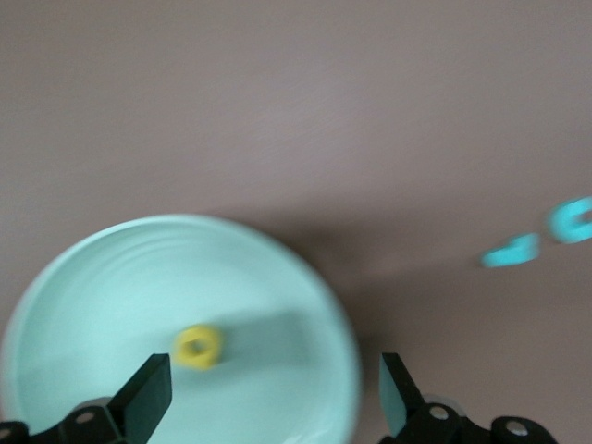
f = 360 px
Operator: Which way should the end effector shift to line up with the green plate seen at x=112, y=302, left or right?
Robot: Left, as far as I can tell.
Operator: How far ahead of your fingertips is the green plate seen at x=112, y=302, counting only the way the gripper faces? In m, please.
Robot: 0.051m ahead.
